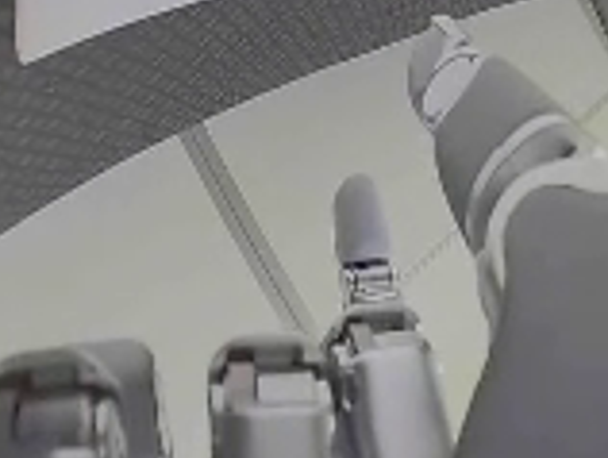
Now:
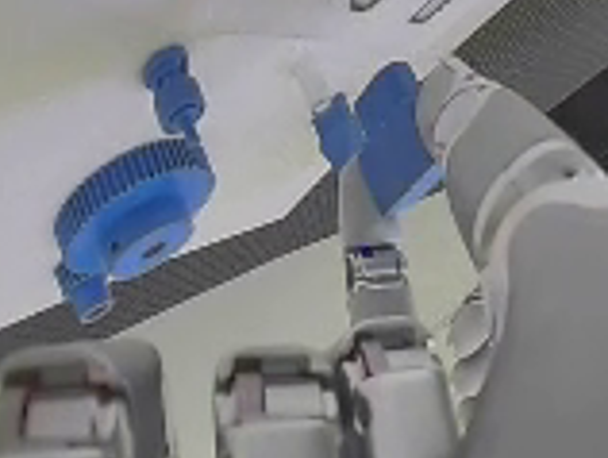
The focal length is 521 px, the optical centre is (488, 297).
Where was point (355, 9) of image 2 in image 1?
out of view
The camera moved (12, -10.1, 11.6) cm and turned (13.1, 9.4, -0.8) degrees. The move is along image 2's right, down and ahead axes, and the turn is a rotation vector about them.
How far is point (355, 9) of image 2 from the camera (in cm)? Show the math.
Match in image 1: out of view, so can't triangulate
Estimated depth: about 15.9 cm
